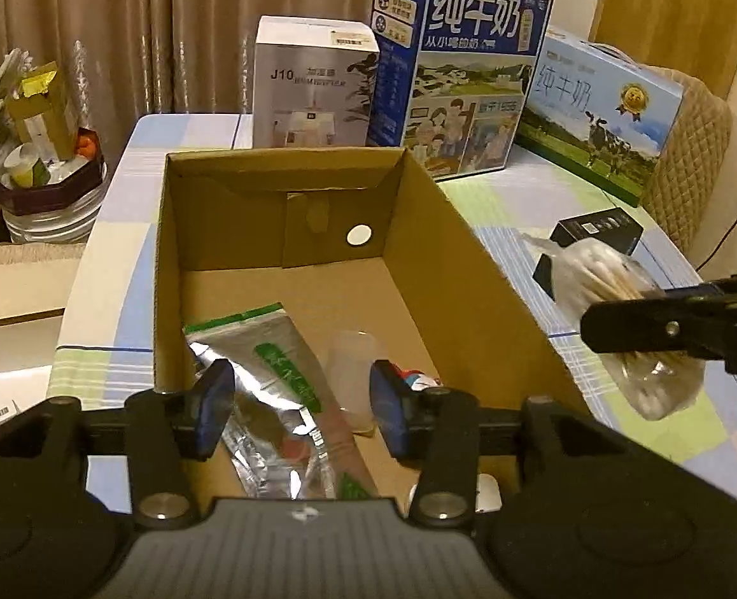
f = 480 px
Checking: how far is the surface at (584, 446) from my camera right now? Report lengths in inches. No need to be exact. About 3 in.
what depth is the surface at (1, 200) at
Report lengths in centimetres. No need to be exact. It's 84 cm away.
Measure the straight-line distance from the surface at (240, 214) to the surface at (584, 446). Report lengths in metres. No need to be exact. Looks like 0.37 m.
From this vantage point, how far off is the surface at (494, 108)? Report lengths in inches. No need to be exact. Roughly 23 in.
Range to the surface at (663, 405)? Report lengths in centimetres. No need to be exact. Maybe 15 cm.
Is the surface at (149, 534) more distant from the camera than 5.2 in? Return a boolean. False
